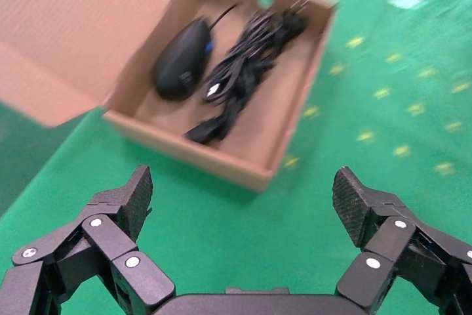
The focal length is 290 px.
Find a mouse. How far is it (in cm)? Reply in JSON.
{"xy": [183, 59], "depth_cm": 30.5}
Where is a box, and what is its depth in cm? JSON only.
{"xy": [52, 65], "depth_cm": 25.6}
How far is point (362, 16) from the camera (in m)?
0.382
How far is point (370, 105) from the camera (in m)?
0.337
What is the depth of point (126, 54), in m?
0.283
